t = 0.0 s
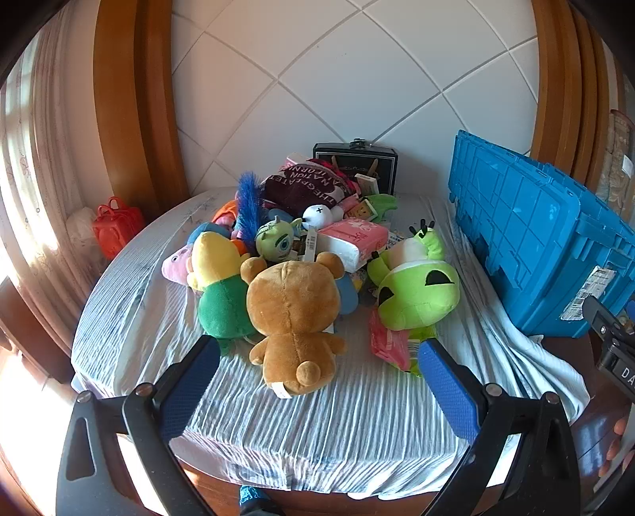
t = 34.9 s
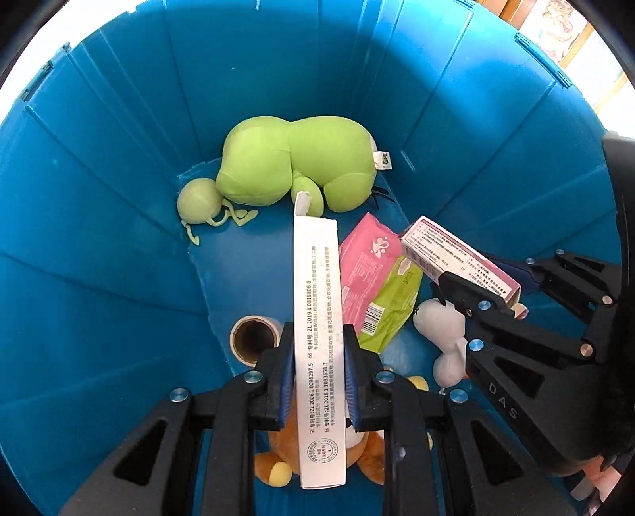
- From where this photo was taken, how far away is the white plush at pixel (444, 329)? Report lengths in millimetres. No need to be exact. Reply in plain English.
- I'd estimate 248 millimetres.
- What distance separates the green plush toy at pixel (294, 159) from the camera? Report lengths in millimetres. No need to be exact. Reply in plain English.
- The green plush toy at pixel (294, 159) sits about 248 millimetres away.
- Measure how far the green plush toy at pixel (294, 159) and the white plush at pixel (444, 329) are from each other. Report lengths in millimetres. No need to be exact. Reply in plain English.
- Looks like 255 millimetres.
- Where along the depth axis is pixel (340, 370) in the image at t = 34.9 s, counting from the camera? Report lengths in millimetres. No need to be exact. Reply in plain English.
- Around 110 millimetres.
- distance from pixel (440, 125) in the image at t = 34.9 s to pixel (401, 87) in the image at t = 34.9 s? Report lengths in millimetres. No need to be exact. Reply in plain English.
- Approximately 66 millimetres.
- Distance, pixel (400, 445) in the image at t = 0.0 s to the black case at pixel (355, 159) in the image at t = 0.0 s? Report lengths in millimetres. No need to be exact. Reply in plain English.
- Around 723 millimetres.
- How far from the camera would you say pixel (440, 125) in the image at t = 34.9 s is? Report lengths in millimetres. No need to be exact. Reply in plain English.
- The camera is 186 millimetres from pixel (440, 125) in the image at t = 34.9 s.
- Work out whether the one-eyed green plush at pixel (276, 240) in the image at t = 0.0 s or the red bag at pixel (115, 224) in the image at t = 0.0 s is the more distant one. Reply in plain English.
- It's the red bag.
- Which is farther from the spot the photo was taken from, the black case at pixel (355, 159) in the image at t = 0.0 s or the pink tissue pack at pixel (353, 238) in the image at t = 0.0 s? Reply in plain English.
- The black case is the more distant one.
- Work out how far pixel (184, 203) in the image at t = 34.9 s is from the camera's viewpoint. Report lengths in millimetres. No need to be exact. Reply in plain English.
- The depth is 270 millimetres.
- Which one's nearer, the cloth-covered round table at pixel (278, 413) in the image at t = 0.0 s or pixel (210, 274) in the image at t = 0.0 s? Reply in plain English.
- That would be the cloth-covered round table at pixel (278, 413) in the image at t = 0.0 s.
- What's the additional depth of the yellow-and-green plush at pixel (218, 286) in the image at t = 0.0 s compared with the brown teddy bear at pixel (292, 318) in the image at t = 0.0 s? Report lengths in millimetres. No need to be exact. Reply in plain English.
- It's 66 millimetres deeper.
